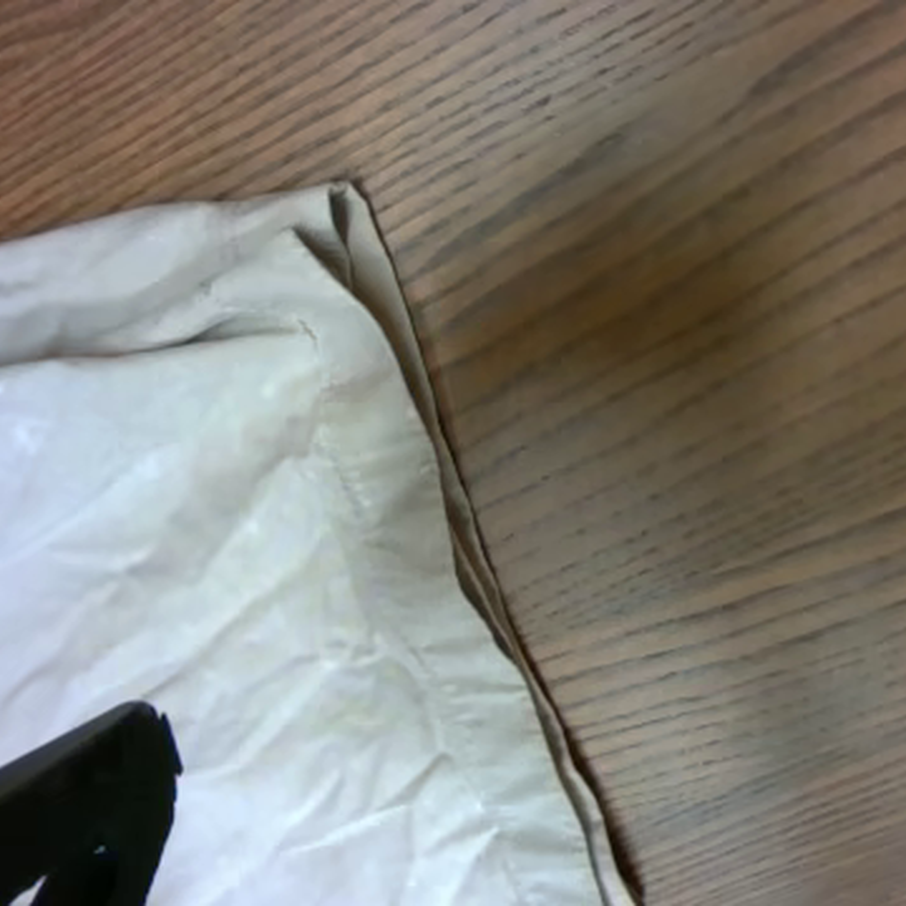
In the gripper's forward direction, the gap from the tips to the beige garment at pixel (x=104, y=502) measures 14 cm.
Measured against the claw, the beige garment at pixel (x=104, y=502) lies left.
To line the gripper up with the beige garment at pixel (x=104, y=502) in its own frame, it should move 13 cm left and 4 cm down.
